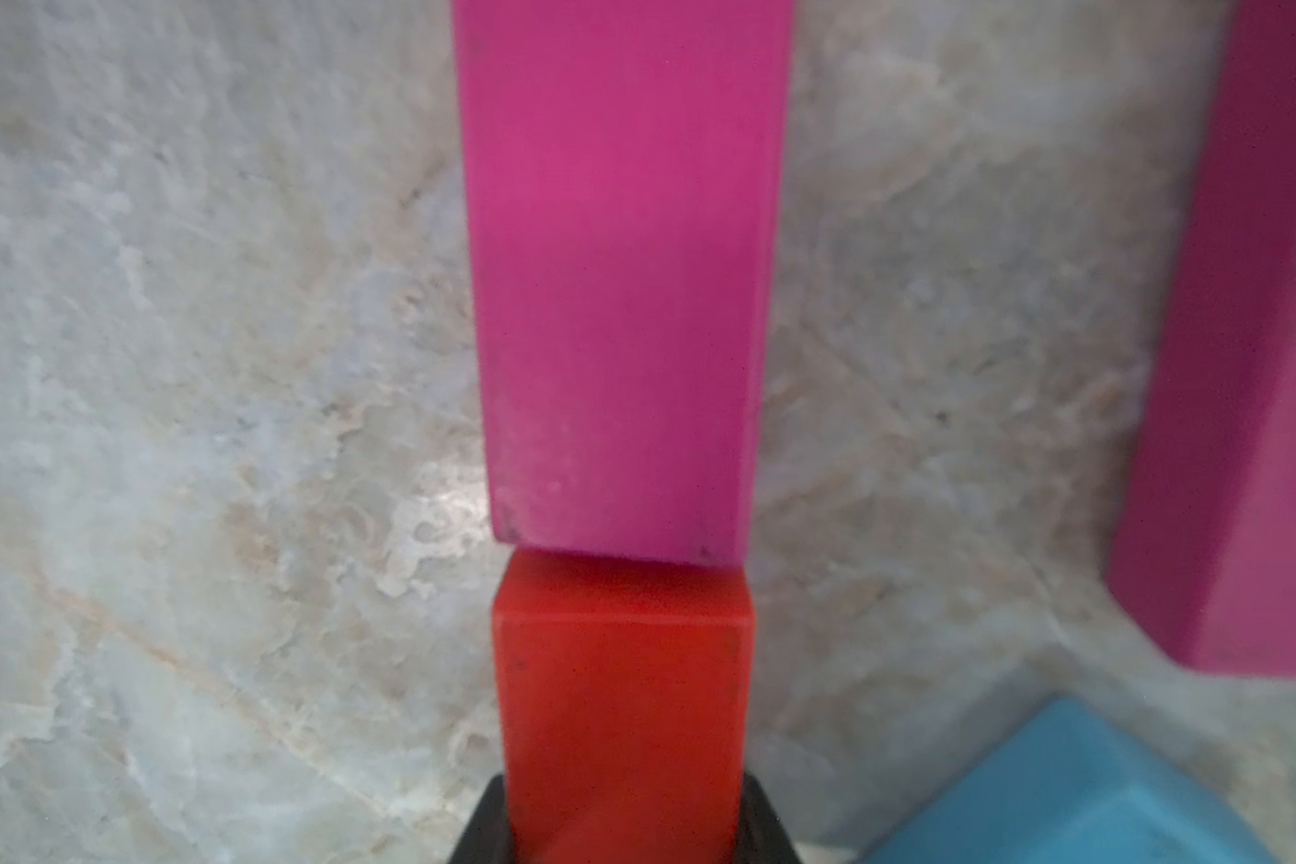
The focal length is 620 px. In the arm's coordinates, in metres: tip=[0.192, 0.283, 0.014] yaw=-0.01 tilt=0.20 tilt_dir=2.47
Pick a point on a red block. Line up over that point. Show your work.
Red block: at (621, 746)
Where the gripper would land: (643, 810)
Error right in the picture ≈ 0.000 m
Error up in the picture ≈ 0.024 m
Picture right, in the arm's axes = (cos(yaw), sin(yaw)) = (cos(-0.01), sin(-0.01)) = (1.000, -0.010)
Picture up, in the arm's axes = (-sin(yaw), cos(yaw)) = (0.010, 1.000)
Move = error right × picture right + error up × picture up = 0.000 × (1.000, -0.010) + 0.024 × (0.010, 1.000) = (0.000, 0.024) m
Target = tip + move = (0.192, 0.283) + (0.000, 0.024) = (0.192, 0.307) m
Length of the move = √(0.000² + 0.024²) = 0.024 m
Lined up already (within 0.02 m)? 0.024 ≥ 0.02, so no
